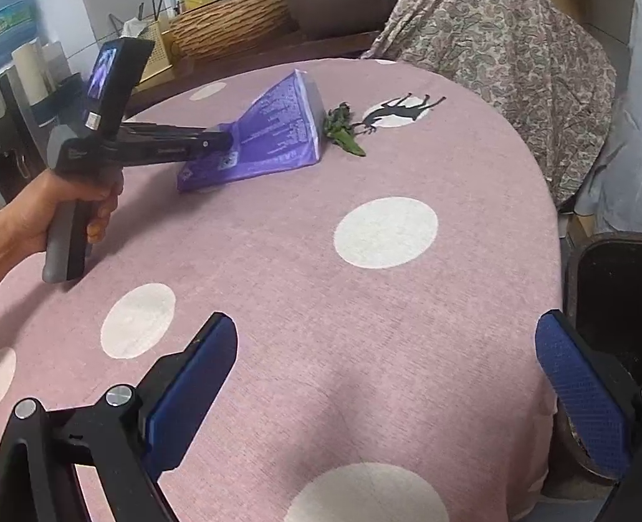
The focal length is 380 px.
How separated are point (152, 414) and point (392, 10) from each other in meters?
0.823

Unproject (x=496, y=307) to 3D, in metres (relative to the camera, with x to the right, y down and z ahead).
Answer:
(0.092, 0.027, 0.188)

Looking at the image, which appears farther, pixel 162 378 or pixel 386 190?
pixel 386 190

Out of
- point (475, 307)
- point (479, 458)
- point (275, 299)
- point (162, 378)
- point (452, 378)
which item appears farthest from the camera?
point (275, 299)

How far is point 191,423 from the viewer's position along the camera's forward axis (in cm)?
8.7

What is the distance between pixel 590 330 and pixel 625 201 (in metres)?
0.237

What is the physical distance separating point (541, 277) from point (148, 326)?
25.4 centimetres

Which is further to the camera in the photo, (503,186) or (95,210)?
(95,210)

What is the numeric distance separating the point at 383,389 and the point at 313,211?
15.4 centimetres

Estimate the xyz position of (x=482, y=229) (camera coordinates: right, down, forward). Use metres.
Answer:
(0.102, -0.018, 0.229)

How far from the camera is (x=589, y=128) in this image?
706 millimetres

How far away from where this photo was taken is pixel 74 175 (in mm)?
255

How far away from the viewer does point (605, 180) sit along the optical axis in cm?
57.4

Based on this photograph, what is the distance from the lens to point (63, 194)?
259 millimetres

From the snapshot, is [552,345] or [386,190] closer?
[552,345]

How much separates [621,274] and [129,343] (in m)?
0.536

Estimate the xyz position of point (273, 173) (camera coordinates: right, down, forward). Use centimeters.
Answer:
(-4.5, -7.9, 34.6)

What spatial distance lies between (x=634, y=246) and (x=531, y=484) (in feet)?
1.215

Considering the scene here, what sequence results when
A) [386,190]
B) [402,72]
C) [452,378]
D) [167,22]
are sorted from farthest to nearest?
[167,22]
[402,72]
[386,190]
[452,378]

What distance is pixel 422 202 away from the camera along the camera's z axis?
0.263 m

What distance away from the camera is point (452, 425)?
15.4 centimetres

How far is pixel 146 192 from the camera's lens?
1.295ft

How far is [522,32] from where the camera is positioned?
600mm
